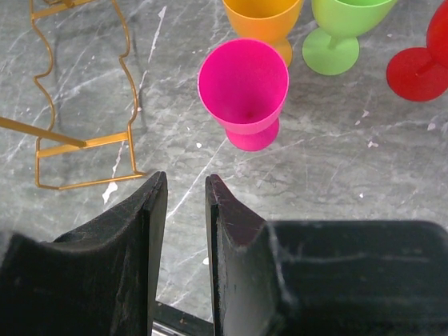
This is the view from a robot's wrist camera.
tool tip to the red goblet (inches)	15.6
